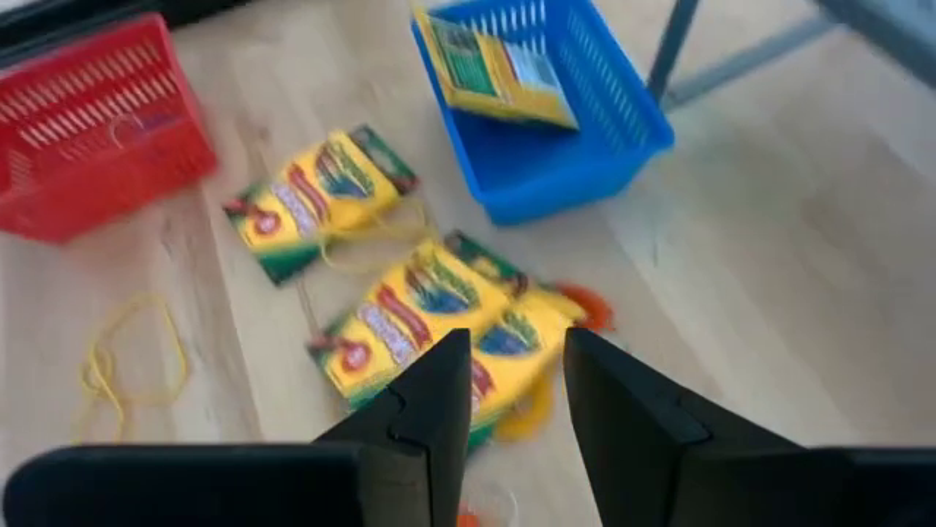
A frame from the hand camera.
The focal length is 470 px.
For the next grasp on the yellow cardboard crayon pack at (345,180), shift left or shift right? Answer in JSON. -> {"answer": "left"}
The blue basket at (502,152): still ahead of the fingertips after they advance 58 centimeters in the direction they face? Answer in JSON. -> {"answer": false}
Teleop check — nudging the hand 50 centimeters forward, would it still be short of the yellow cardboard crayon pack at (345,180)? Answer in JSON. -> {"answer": false}
